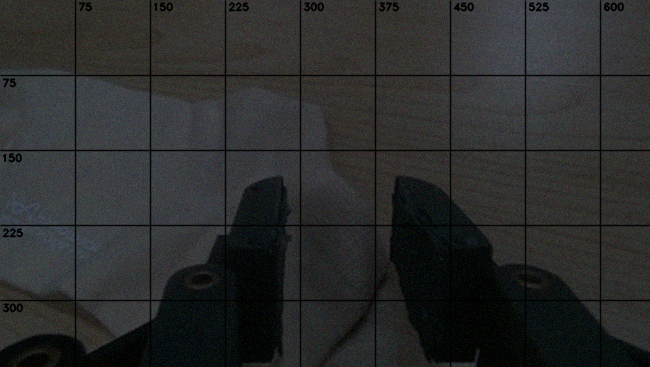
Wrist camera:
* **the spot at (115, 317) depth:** 0.10 m.
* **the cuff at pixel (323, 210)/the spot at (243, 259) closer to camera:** The spot at (243, 259).
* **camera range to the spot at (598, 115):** 0.14 m.
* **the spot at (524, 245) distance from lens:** 0.12 m.
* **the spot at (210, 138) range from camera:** 0.15 m.
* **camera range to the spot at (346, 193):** 0.12 m.
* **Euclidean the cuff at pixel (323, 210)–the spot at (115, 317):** 0.06 m.
